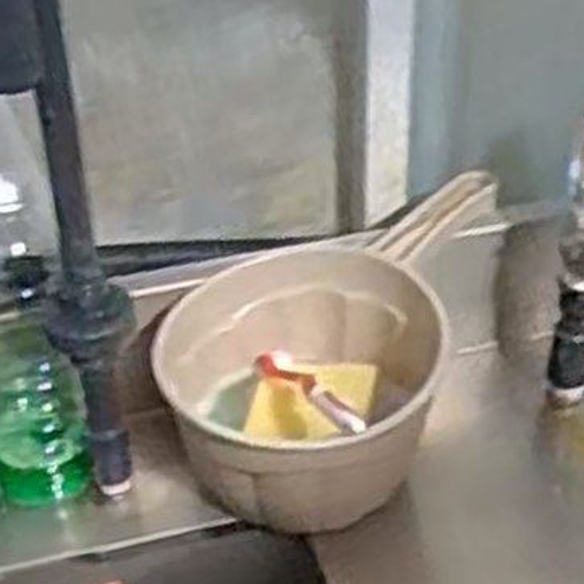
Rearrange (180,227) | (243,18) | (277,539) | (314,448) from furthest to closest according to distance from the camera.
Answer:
(180,227)
(243,18)
(277,539)
(314,448)

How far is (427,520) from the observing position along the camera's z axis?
0.800 metres

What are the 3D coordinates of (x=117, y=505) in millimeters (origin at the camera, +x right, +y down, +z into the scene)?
(-109, 133, 764)

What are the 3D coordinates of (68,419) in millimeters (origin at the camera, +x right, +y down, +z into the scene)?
(-138, 79, 760)

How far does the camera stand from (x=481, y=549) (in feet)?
2.651

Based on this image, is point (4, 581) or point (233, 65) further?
point (233, 65)

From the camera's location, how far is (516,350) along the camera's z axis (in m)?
0.882

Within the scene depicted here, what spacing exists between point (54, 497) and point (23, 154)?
218 mm

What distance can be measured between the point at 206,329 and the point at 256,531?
135 mm

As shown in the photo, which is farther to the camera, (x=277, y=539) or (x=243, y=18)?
(x=243, y=18)

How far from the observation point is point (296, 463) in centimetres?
67.8

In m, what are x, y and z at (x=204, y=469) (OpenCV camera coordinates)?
(-0.052, 0.106, 0.732)

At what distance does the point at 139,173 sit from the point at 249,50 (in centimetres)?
12.0

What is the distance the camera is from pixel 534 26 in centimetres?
93.4

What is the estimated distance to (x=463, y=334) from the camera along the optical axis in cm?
84.6

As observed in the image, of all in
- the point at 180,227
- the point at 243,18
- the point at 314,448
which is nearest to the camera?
the point at 314,448

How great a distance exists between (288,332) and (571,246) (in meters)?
0.184

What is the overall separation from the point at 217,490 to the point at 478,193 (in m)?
0.267

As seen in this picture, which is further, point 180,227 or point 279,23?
point 180,227

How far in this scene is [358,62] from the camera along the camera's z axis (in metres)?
0.842

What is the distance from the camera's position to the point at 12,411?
0.756m

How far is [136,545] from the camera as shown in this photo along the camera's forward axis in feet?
2.454

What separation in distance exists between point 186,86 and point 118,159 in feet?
0.238
